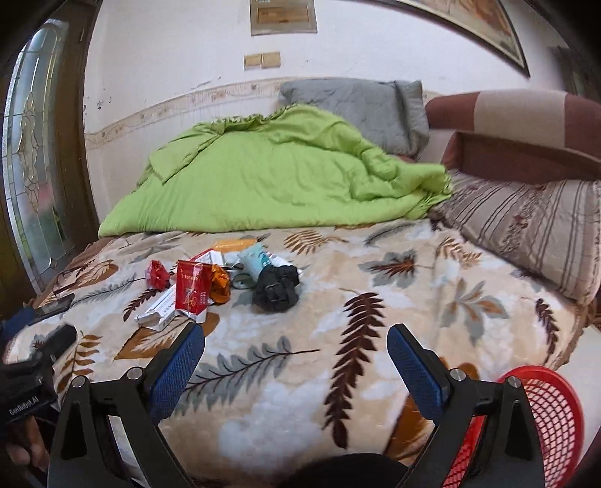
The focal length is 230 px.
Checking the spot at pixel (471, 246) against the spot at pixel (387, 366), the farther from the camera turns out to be the spot at pixel (471, 246).
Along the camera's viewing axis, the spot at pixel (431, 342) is 234 mm out.
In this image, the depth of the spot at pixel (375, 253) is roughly 474 mm.
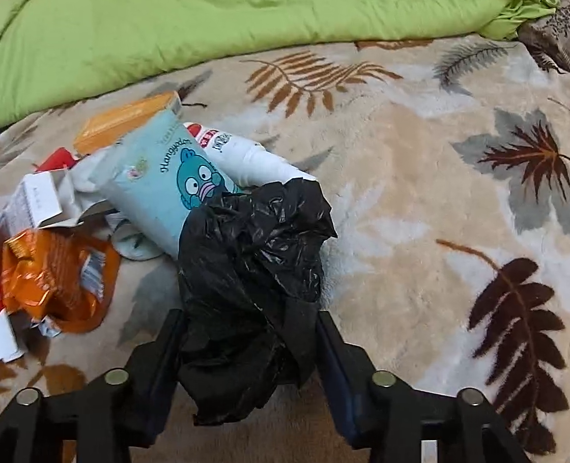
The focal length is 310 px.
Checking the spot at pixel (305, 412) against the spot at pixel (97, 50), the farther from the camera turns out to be the spot at pixel (97, 50).
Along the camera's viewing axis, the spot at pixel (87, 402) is 58 mm out.
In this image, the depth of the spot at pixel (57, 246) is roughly 116 mm.
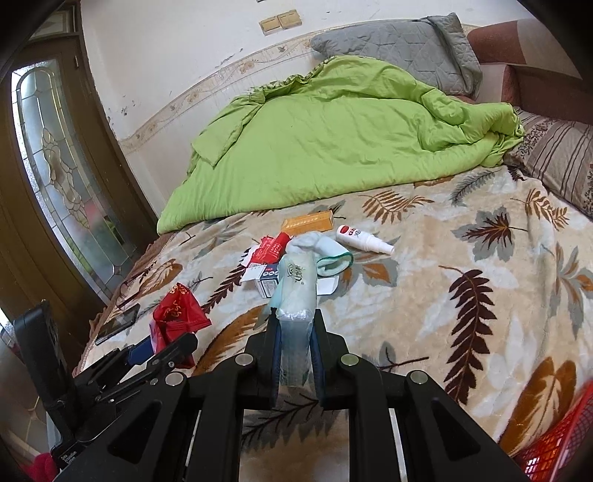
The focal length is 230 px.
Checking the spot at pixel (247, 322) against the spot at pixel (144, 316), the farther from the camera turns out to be the spot at pixel (144, 316).
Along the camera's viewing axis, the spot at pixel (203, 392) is 65 mm out.
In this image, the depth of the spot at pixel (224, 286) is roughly 398 mm.
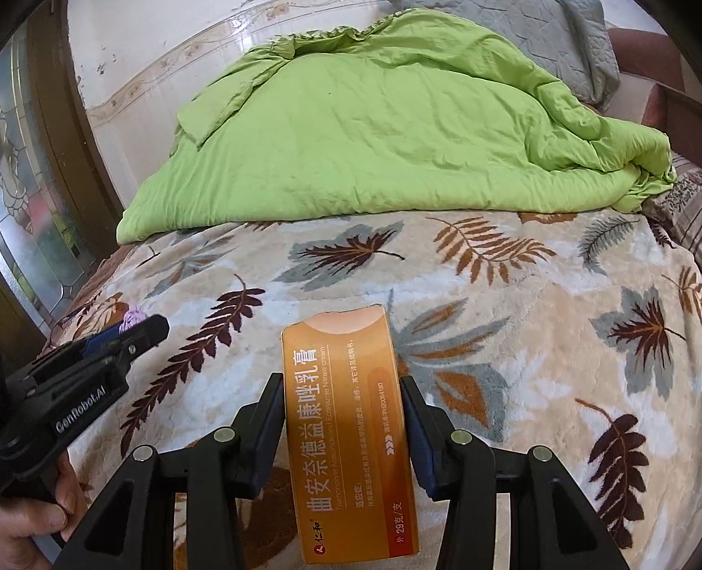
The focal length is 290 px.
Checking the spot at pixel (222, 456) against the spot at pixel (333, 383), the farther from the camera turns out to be the spot at pixel (333, 383).
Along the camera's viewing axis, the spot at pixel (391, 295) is 263 mm out.
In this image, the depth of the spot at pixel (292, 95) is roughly 453 mm.
